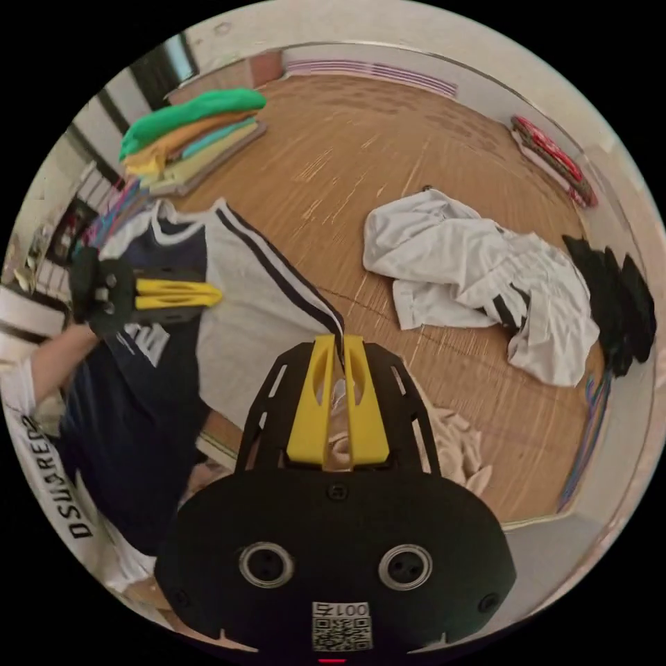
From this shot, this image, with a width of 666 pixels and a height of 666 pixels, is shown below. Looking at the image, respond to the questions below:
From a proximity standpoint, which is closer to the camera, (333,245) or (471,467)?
(471,467)

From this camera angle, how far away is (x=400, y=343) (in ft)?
0.845

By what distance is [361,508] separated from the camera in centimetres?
4.0

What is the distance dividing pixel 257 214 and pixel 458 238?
0.337 m

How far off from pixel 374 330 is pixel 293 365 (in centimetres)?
18.4

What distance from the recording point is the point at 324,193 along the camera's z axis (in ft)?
0.991

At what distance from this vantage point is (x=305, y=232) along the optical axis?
0.286 metres

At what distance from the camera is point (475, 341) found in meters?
0.255

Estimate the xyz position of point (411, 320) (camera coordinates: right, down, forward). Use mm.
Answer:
(104, -27, 256)

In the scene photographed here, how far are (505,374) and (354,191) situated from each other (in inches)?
16.53

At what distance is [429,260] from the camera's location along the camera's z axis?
0.753 ft

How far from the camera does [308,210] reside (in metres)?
0.295

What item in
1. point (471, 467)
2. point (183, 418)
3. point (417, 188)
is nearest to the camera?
point (471, 467)

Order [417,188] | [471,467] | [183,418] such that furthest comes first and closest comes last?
1. [417,188]
2. [183,418]
3. [471,467]

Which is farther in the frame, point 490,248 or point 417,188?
point 417,188

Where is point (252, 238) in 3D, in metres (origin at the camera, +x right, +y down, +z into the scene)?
(-0.135, -0.164, 0.273)

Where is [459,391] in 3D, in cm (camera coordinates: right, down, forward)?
(18.1, 7.5, 24.4)

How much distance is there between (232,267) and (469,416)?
16.79 inches

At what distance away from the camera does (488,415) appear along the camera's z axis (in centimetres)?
23.5

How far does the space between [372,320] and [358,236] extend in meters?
0.142

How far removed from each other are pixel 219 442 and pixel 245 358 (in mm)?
134

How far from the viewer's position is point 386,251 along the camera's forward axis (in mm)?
243

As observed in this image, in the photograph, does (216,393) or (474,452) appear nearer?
(474,452)
